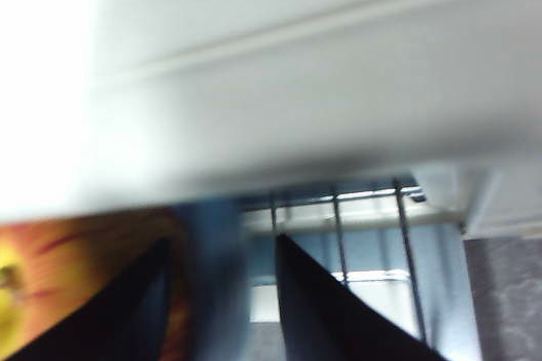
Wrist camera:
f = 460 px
1. From the tips of the fingers, how far is it to the apple @ 22,276? (in cm) A rough figure will do. Don't use digits.
Six centimetres.
